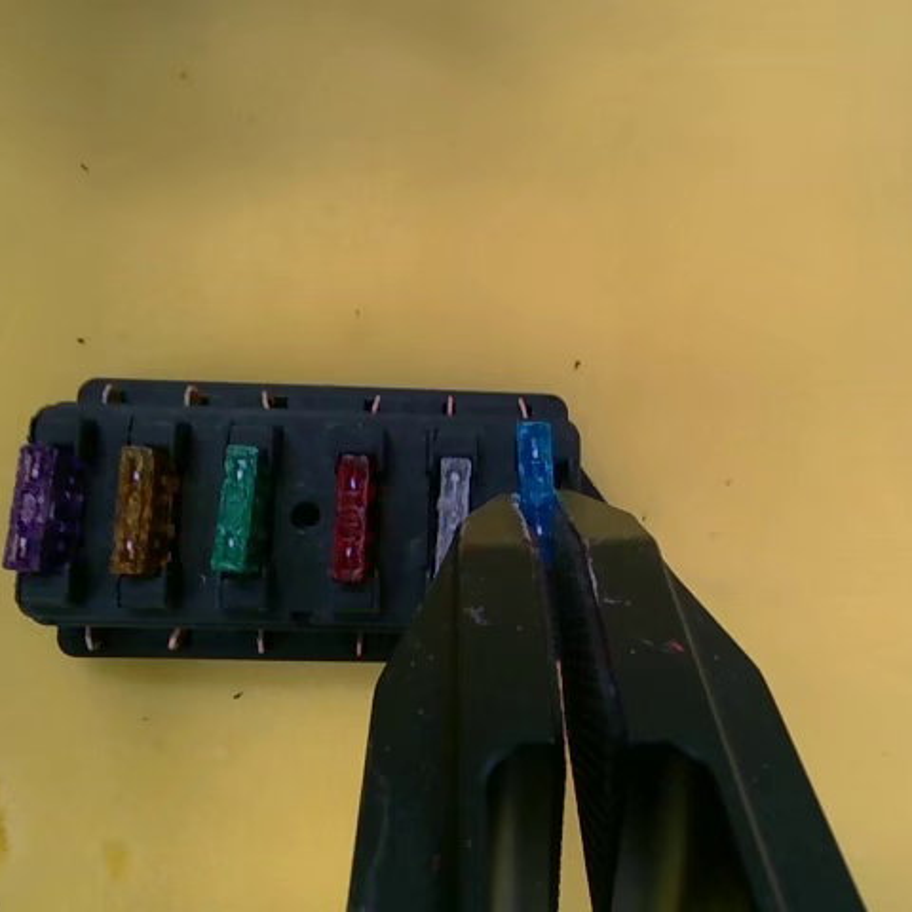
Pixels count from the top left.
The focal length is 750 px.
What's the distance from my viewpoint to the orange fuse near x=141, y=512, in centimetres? 11.9 centimetres
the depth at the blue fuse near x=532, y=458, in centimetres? 11.2 centimetres
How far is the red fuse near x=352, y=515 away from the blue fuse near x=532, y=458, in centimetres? 3.2 centimetres
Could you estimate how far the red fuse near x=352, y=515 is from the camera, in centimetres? 12.2 centimetres
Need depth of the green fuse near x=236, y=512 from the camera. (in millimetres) 120 millimetres
